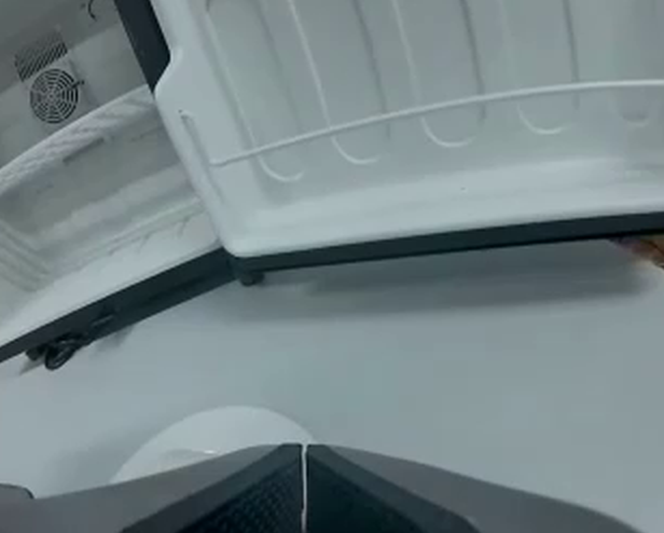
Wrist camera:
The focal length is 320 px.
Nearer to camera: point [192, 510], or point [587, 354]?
Point [192, 510].
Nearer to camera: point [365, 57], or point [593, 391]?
Point [593, 391].
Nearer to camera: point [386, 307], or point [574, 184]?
Point [574, 184].
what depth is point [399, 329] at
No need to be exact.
23 centimeters.
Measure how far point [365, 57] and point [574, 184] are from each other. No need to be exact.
15 centimeters.
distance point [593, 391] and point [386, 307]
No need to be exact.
15 centimeters.
